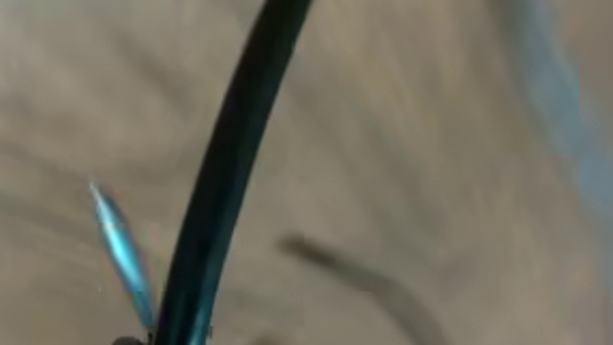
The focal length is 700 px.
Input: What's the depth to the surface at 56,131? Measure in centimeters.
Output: 26.5
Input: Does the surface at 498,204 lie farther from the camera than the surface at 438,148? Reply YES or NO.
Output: YES
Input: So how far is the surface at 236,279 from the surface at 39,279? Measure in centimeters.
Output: 12.1
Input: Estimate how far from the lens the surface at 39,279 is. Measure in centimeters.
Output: 31.7
